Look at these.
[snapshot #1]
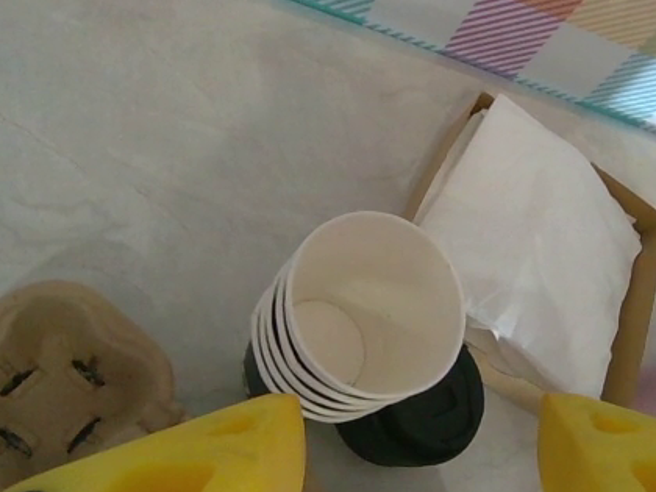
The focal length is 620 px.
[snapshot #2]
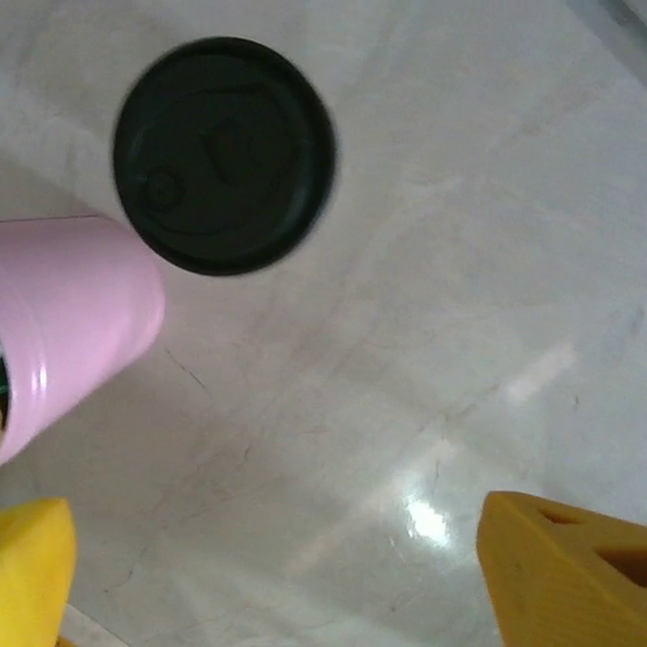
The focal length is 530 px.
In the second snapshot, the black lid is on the left.
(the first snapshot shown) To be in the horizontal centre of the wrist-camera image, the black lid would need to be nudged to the left.
